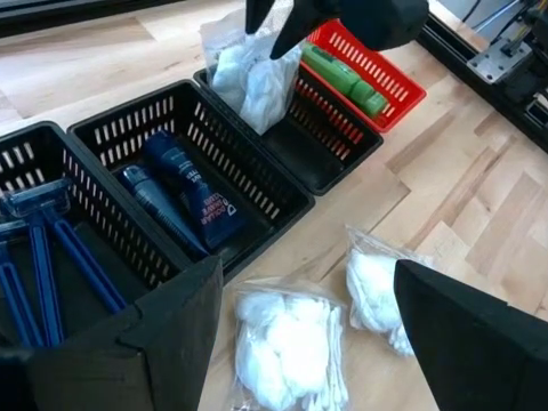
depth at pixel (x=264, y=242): 0.261 meters.
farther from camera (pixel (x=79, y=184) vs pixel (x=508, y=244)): Pixel (x=508, y=244).
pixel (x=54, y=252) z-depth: 0.256 meters.
